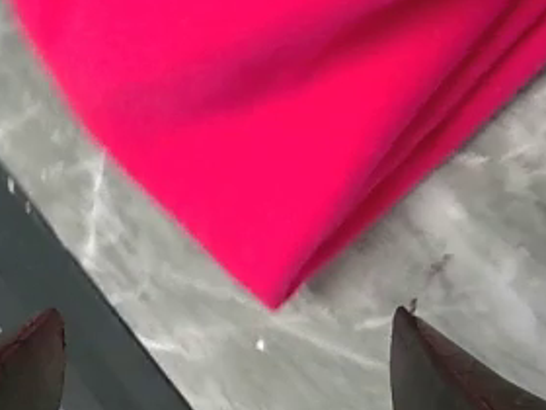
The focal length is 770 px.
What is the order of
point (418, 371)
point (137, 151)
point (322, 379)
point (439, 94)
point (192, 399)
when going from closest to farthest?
point (418, 371)
point (439, 94)
point (137, 151)
point (322, 379)
point (192, 399)

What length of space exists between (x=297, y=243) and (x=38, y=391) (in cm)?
9.0

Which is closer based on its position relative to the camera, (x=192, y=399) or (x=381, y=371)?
(x=381, y=371)

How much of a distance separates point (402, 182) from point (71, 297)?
0.211m

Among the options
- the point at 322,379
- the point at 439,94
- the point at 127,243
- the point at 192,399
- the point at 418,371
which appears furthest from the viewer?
the point at 192,399

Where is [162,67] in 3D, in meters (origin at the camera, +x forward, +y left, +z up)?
(0.192, 0.028, 0.034)

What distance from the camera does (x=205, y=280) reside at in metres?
0.273

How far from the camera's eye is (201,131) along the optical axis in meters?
0.206

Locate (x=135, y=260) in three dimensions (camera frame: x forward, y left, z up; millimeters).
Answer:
(300, 54, -22)

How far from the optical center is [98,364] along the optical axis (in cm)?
36.2

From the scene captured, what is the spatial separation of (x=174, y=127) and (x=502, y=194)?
3.46 inches

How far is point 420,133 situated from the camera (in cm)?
17.5

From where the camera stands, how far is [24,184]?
33.8cm

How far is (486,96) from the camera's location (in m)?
0.165

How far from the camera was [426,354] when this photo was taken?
0.387ft

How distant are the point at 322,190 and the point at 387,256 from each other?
3.2 cm

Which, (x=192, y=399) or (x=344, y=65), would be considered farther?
(x=192, y=399)

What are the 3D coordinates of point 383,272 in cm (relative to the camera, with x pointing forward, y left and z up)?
(21.3, -3.0, -1.9)

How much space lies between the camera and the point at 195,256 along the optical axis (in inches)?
10.65

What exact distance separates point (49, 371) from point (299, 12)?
88 mm

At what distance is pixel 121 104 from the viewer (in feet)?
0.691

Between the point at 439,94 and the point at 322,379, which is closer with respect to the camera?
the point at 439,94

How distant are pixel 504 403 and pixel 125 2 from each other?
0.460ft
